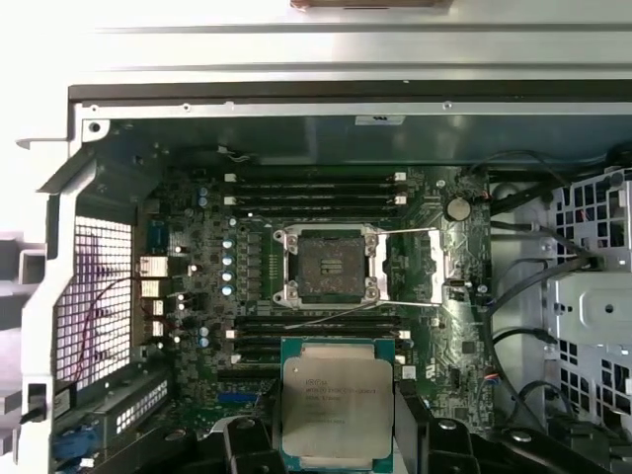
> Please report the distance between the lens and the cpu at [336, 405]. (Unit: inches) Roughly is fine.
6 in
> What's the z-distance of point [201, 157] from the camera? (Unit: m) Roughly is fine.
0.32 m
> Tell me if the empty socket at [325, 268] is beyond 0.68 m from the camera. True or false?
false
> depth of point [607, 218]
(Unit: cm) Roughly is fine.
29 cm
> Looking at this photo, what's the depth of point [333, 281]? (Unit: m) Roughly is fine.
0.35 m
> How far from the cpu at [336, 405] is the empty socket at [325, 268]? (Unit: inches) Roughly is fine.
8 in
